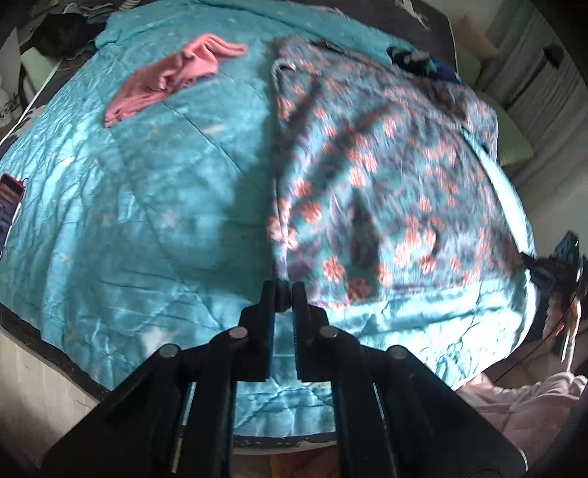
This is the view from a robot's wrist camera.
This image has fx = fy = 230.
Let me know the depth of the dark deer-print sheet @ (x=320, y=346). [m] no dark deer-print sheet in view
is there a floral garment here yes
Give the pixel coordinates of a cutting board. not in the image
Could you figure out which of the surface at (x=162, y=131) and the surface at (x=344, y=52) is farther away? the surface at (x=344, y=52)
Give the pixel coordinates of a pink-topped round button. can't see any pink-topped round button
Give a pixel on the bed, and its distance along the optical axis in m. (x=154, y=191), 0.175 m
